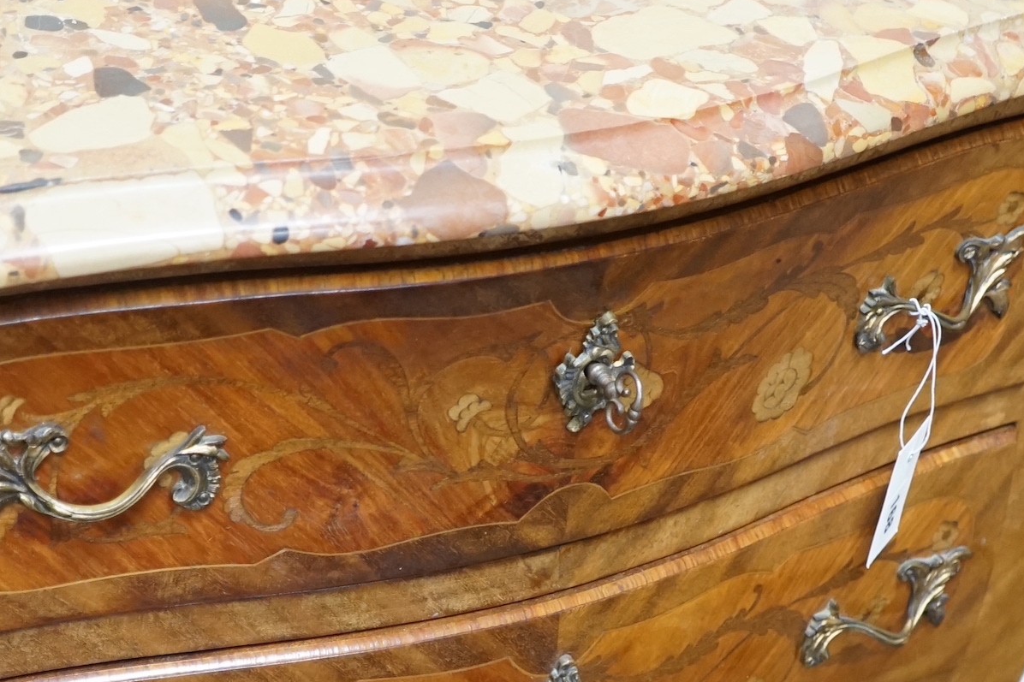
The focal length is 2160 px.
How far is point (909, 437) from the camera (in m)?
0.973
